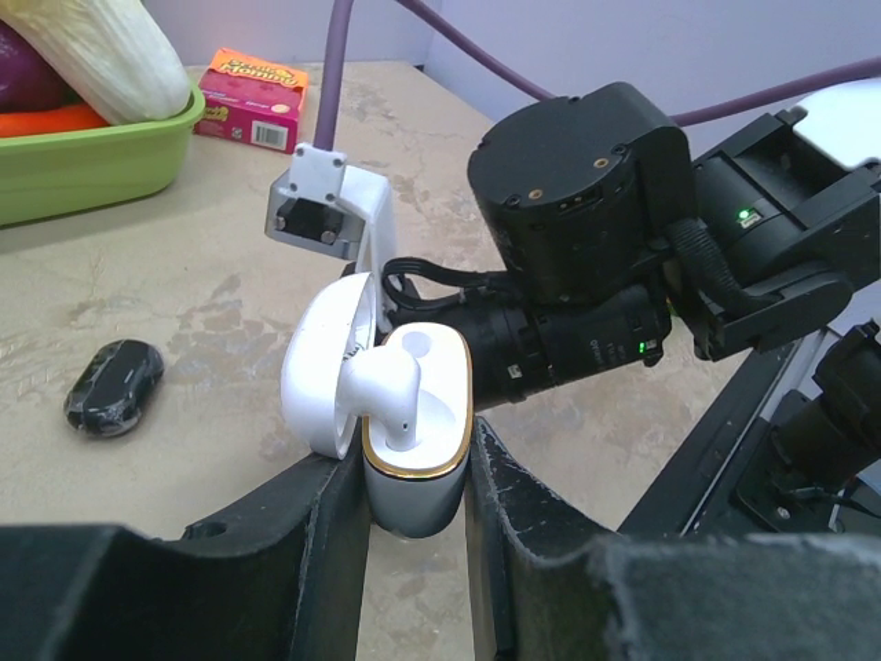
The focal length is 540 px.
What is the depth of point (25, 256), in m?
0.38
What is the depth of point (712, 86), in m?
0.66
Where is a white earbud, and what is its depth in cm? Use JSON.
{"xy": [380, 378], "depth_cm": 10.2}
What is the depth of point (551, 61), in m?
0.79
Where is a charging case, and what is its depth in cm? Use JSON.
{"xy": [417, 481], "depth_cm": 10.3}
